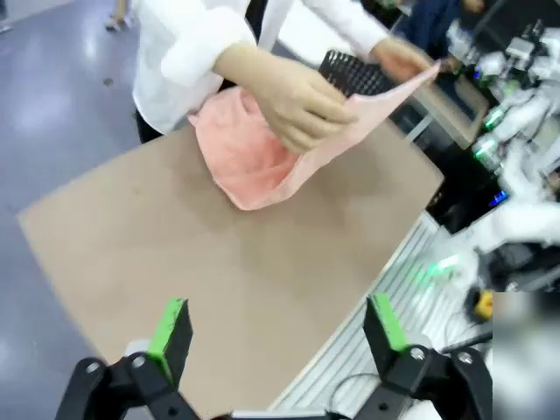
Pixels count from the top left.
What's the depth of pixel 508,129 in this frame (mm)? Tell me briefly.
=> Looks like 1561 millimetres.
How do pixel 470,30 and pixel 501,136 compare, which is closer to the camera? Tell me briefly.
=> That's pixel 501,136.
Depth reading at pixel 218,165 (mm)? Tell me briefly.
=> Looks like 740 millimetres.
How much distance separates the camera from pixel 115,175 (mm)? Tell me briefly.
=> It's 623 millimetres away.
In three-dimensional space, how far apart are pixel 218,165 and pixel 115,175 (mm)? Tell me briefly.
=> 243 millimetres
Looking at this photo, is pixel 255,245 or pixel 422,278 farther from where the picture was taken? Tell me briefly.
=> Pixel 422,278 is farther.
